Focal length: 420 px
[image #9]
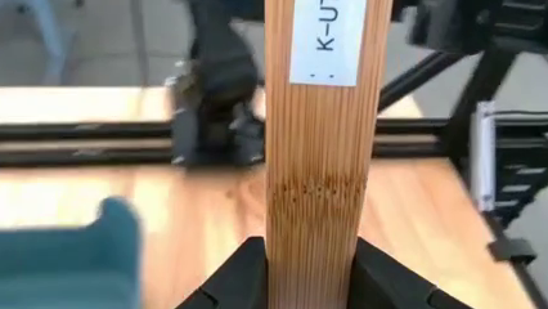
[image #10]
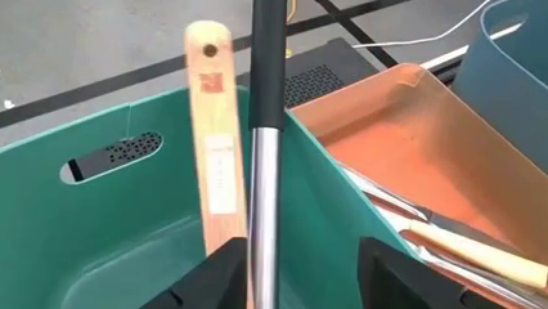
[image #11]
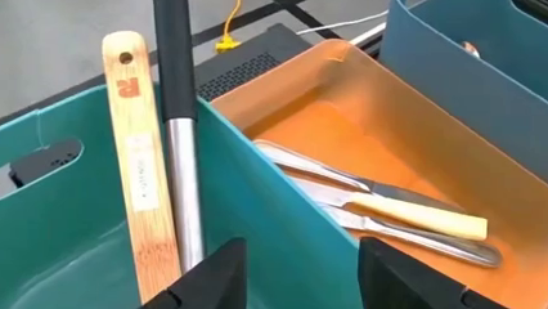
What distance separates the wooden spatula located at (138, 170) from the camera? 20.7 cm
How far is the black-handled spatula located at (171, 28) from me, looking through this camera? 23.7 cm
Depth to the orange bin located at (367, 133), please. 40.3 cm
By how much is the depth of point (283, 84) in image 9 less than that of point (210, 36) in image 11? 182.5 cm
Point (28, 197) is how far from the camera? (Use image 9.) 51.7 cm
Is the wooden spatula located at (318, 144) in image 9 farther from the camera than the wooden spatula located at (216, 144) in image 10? no
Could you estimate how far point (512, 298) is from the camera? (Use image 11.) 31.4 cm
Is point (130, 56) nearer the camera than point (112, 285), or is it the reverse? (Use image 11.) point (130, 56)
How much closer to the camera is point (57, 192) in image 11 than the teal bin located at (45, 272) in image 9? 17.3 cm
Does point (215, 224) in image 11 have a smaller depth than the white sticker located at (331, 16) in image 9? no
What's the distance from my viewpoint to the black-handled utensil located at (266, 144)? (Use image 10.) 22.6 cm
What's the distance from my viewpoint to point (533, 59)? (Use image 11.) 44.0 cm
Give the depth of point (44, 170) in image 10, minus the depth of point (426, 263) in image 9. -29.3 cm
